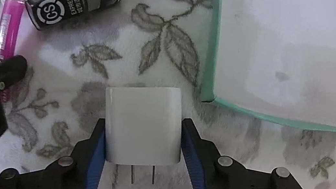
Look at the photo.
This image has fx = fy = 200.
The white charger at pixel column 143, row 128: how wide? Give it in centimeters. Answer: The white charger at pixel column 143, row 128: about 4.0 cm.
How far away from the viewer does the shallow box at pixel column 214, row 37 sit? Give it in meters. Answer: Depth: 0.111 m.
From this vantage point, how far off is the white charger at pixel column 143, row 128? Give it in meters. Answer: Around 0.099 m.
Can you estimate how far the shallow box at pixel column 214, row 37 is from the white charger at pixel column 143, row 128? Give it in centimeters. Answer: It's about 6.5 cm.
